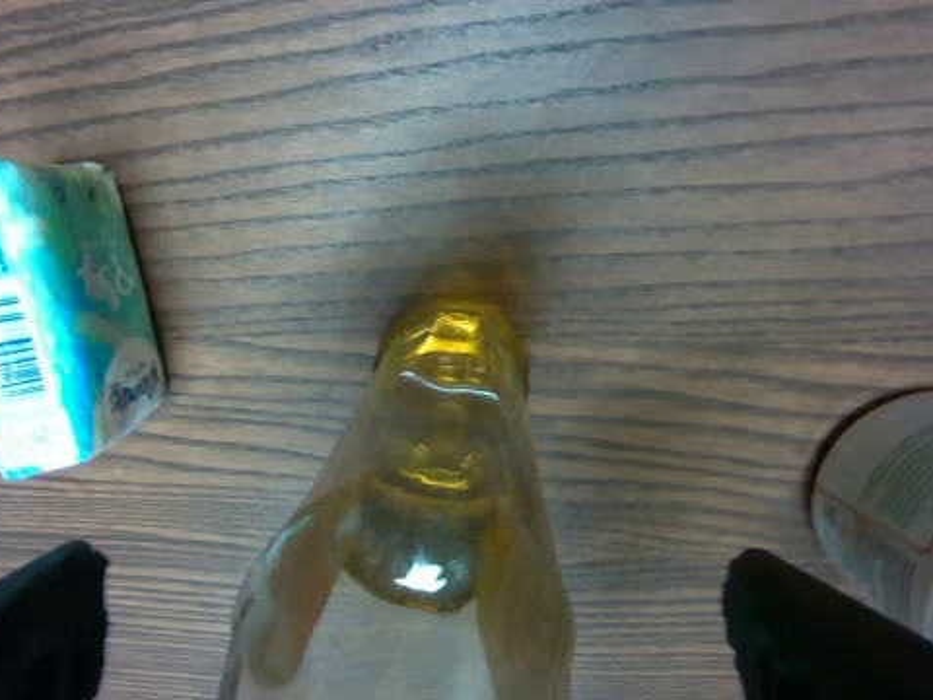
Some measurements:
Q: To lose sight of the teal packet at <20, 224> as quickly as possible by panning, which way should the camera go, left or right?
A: Right.
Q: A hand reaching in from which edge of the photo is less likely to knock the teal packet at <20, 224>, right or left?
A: Right.
